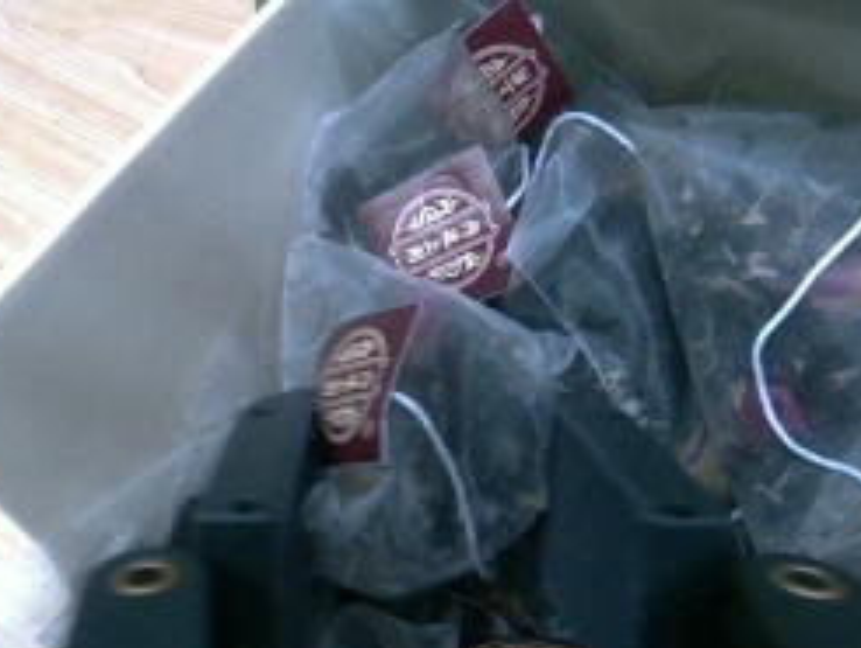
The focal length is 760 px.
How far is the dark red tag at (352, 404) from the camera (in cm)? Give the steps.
True span ≈ 1.8 cm
Opposite edges: (337, 465), (375, 312)
Span in pixels = √((375 - 337)² + (465 - 312)²) = 158 px
Depth = focal length · true span / span in pixels = 760 · 1.8 / 158 = 8.7 cm
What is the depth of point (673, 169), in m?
0.10
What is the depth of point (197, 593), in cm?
6.5
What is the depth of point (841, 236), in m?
0.09
